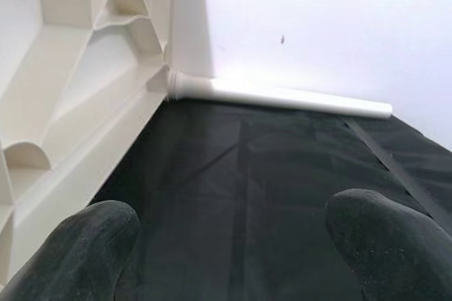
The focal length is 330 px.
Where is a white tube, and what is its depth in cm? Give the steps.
Location: (184, 85)
Endpoints: (169, 84), (391, 105)
Apparent span = √((391 - 169)² + (105 - 84)²) = 223 px
Real span ≈ 41.0 cm
Distance from the camera = focal length · real span / apparent span = 330 · 41.0 / 223 = 60.7 cm
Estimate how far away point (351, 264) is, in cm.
9.0
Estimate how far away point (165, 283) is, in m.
0.248
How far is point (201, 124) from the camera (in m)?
0.549
